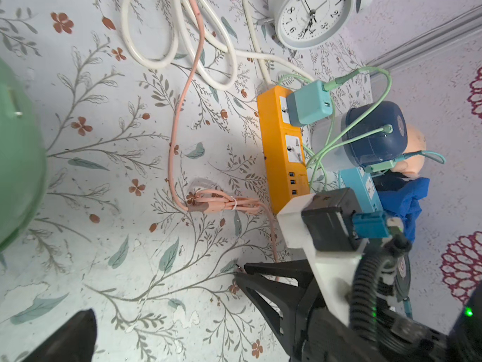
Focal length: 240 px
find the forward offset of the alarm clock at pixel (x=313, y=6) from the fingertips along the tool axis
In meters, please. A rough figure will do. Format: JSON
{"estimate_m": 0.32}

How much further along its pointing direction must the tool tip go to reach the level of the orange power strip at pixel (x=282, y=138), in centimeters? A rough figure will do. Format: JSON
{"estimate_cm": 23}

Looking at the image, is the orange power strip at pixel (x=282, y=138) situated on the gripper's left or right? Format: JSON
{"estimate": "right"}

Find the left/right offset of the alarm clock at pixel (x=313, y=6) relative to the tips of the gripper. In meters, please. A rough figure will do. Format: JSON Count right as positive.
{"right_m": 0.14}

